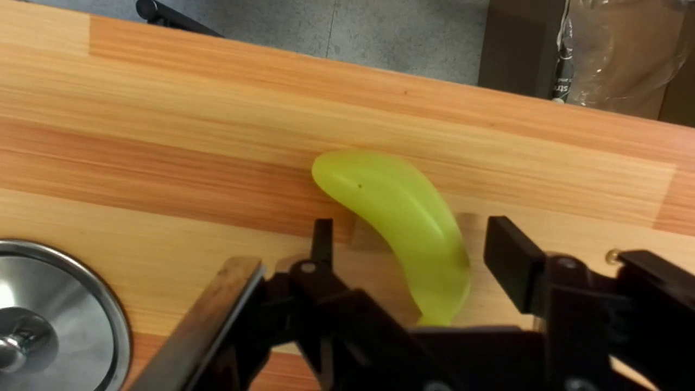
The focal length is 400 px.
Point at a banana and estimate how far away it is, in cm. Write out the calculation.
Position in the image: (370, 181)
Edge pixels: (349, 150), (461, 303)
Size in the image = √((461 − 349)² + (303 − 150)²) = 190 px
Actual size ≈ 7.7 cm
Distance = focal length × actual size / size in the image = 400 × 7.7 / 190 = 16.2 cm
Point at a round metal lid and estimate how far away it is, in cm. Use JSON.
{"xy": [63, 326], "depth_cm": 18.5}
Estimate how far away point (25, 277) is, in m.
0.178
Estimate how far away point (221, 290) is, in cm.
10.8
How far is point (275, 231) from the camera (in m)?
0.177
